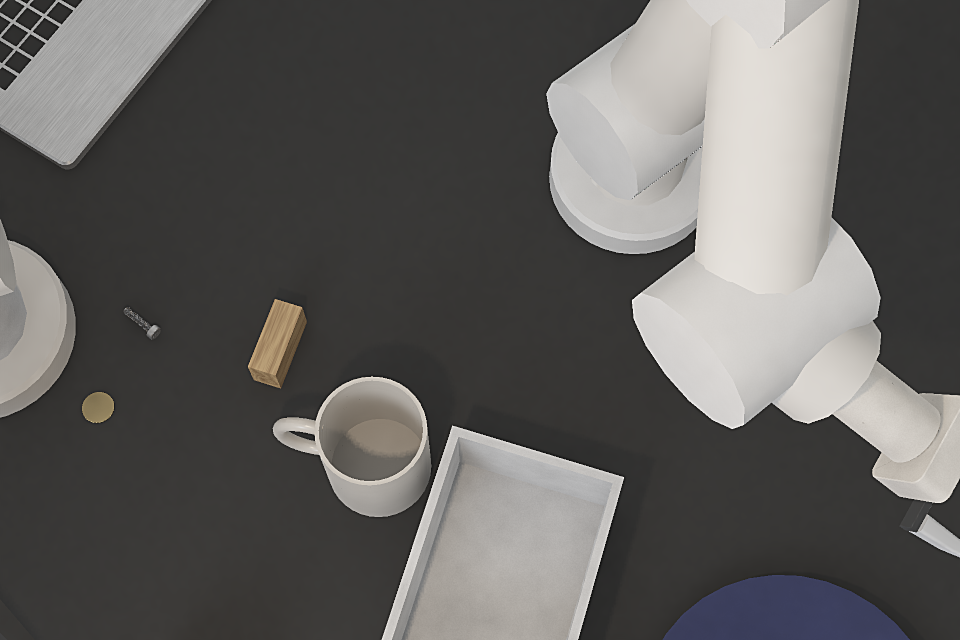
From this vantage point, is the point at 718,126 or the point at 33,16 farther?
the point at 33,16

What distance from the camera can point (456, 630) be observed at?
1.075 metres

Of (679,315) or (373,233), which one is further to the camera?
(373,233)

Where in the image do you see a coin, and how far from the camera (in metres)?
(98,407), 1.135 metres

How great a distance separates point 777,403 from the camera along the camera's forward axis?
36.05 inches

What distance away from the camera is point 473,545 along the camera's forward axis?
1.097 metres

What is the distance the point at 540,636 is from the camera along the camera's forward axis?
107.3 centimetres

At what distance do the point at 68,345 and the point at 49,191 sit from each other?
0.475 feet

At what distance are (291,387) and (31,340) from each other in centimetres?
20.2

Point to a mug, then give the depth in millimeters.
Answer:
(368,445), 1123 millimeters

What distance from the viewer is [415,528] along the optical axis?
110.4 cm

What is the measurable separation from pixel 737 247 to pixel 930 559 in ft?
1.265

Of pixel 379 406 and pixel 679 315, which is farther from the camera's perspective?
pixel 379 406

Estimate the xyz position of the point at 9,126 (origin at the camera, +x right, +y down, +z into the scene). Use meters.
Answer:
(-0.391, -0.161, 1.209)

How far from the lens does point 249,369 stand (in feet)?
3.674

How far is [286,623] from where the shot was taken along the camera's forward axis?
3.541 feet

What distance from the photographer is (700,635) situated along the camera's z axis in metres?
1.063

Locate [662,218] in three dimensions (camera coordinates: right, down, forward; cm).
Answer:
(14.5, -8.1, 115.6)

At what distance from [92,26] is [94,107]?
0.078 meters
